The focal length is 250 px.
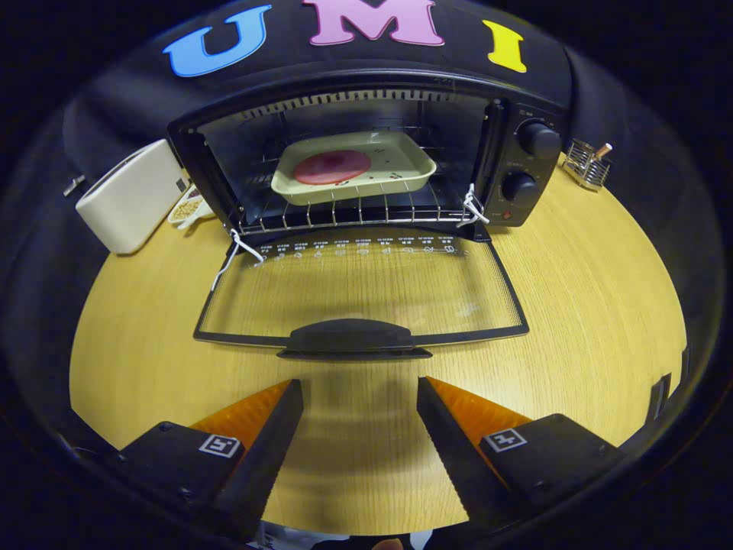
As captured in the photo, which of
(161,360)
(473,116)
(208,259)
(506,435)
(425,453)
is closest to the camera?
(506,435)

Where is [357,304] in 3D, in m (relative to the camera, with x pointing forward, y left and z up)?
(0.219, 0.008, -0.030)

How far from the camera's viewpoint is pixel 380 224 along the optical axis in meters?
0.24

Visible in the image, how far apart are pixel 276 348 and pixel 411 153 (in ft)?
0.84

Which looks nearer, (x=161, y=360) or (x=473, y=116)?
(x=473, y=116)

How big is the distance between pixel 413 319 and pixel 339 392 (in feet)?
0.30

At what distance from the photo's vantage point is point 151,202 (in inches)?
12.34

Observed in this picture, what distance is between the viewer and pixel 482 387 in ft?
0.52

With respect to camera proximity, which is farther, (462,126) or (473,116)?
(462,126)

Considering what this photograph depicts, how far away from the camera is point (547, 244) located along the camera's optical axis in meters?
0.25

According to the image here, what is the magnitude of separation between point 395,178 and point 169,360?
1.034 feet

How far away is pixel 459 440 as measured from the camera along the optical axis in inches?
2.87

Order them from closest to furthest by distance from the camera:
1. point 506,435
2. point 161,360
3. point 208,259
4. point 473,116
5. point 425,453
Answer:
point 506,435 → point 425,453 → point 473,116 → point 161,360 → point 208,259

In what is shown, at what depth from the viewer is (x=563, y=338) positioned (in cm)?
17.2

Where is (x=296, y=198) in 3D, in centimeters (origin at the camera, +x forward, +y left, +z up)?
(20.6, 6.1, 7.8)

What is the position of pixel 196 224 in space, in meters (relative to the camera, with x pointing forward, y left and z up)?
(0.356, 0.294, 0.106)

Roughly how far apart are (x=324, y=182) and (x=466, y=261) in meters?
0.16

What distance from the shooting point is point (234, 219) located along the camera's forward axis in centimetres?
23.9

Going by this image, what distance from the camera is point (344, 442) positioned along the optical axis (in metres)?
0.14

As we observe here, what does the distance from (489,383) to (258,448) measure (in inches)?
6.63

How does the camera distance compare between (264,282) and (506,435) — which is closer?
(506,435)

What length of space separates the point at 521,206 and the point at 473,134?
0.311 feet

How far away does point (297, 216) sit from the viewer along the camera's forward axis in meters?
0.24
